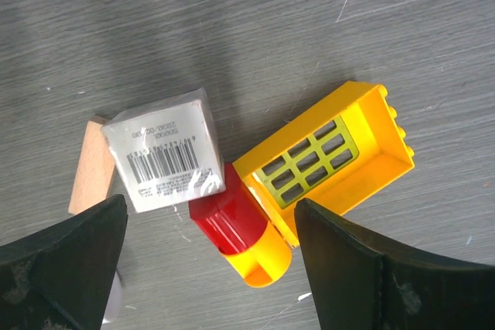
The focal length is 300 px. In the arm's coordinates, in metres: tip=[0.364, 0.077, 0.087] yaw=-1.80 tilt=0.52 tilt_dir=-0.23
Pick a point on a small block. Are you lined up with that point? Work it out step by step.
Small block: pixel (94, 174)
Spot straight below the gripper: (210, 184)
Gap right in the image ≈ -0.081 m
Gap up in the image ≈ -0.006 m (measured in the arm's xy plane; from this camera angle, the point appears above the landing spot)
Image right, in the arm's axes = (cos(yaw), sin(yaw)) = (cos(-1.80), sin(-1.80)) = (-0.227, -0.974)
Image up, in the arm's axes = (-sin(yaw), cos(yaw)) = (0.974, -0.227)
Move = gap right · image right + gap up · image up = -0.081 · (-0.227, -0.974) + (-0.006) · (0.974, -0.227) = (0.013, 0.080) m
Target = tip + move = (0.364, 0.077) + (0.013, 0.080) = (0.377, 0.157) m
Distance to move = √(0.013² + 0.080²) = 0.081 m
Lined up (within 0.02 m)? 0.081 ≥ 0.02, so no
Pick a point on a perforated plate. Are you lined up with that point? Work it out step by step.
Perforated plate: pixel (325, 151)
Spot straight below the gripper: (210, 184)
Gap right in the image ≈ 0.084 m
Gap up in the image ≈ 0.005 m
Image right, in the arm's axes = (cos(yaw), sin(yaw)) = (cos(-1.80), sin(-1.80)) = (-0.227, -0.974)
Image up, in the arm's axes = (-sin(yaw), cos(yaw)) = (0.974, -0.227)
Move = gap right · image right + gap up · image up = 0.084 · (-0.227, -0.974) + 0.005 · (0.974, -0.227) = (-0.014, -0.083) m
Target = tip + move = (0.364, 0.077) + (-0.014, -0.083) = (0.350, -0.006) m
Distance to move = √((-0.014)² + (-0.083)²) = 0.084 m
Lined up (within 0.02 m)? 0.084 ≥ 0.02, so no
